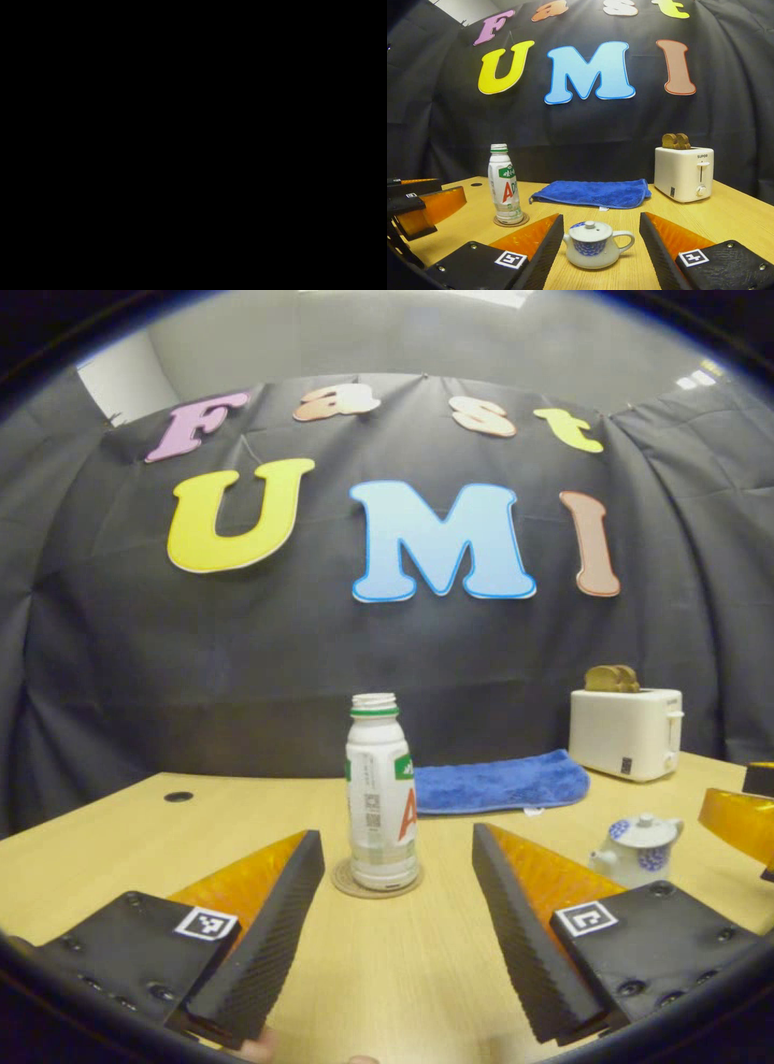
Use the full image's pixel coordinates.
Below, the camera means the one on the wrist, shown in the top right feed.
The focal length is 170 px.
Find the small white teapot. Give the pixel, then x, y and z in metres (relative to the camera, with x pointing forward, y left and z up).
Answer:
(592, 244), at (0.167, -0.011, -0.133)

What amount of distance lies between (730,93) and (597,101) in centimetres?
60.5

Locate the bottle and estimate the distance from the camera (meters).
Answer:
(505,186), 0.303 meters

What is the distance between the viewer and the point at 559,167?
2.170 ft

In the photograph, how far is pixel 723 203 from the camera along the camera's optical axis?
27.7cm

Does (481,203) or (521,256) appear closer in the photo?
(521,256)

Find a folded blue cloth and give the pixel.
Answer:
[592, 193]

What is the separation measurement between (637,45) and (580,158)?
0.607 m

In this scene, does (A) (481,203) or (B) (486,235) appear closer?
(B) (486,235)

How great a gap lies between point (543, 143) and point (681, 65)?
702 millimetres

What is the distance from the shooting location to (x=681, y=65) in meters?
0.564

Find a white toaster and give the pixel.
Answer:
(684, 173)

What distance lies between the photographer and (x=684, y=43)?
1.822ft

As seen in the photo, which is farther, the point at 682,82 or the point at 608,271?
the point at 682,82

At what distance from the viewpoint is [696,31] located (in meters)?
0.535

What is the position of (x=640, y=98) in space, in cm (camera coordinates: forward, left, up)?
(59.4, -22.6, 20.2)

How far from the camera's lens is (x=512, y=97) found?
66.8cm

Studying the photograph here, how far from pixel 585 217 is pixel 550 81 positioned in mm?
576

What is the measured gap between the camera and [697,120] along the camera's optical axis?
56.1cm

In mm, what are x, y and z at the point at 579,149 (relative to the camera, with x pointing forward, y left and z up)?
(640, 5, -20)

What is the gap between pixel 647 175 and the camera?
603 mm
